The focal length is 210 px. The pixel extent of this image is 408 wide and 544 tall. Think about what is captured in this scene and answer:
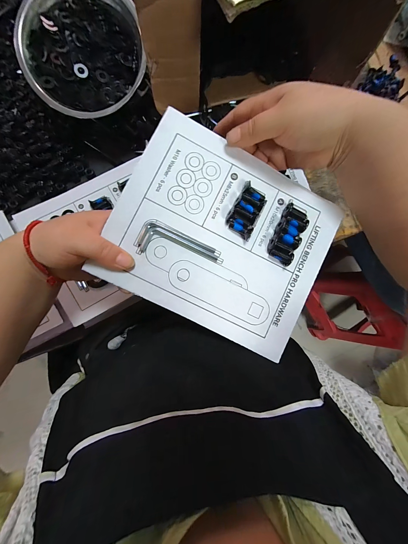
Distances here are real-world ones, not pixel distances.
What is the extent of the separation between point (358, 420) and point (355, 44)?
51.0 cm

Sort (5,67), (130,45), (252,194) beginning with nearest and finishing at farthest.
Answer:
(252,194) → (130,45) → (5,67)

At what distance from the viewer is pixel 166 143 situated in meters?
0.218

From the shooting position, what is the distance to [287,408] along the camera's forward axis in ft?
0.574

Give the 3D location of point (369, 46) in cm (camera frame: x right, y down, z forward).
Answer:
(24.7, -33.6, 31.0)

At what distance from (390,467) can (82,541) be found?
192mm

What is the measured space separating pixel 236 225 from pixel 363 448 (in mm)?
202

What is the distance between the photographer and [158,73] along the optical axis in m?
0.322

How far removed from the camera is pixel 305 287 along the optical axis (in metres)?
0.227

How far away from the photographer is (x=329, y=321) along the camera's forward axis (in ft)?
3.242

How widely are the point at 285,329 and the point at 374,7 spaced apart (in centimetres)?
44.6

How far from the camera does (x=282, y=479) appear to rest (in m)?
0.144

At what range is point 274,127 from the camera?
0.614ft

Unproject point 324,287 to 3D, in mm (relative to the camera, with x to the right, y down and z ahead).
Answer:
(533, 70, 919)

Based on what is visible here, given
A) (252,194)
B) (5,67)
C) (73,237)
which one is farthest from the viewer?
(5,67)

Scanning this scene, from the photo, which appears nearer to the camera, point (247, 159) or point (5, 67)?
point (247, 159)

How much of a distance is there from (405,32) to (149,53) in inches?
23.48

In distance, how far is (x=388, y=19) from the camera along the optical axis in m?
0.276

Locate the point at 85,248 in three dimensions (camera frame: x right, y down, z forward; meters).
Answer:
(-0.108, -0.021, 0.190)

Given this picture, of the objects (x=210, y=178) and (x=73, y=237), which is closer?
(x=73, y=237)

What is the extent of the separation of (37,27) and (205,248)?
16.75 inches

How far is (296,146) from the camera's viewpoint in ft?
0.642

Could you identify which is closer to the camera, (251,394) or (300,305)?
(251,394)
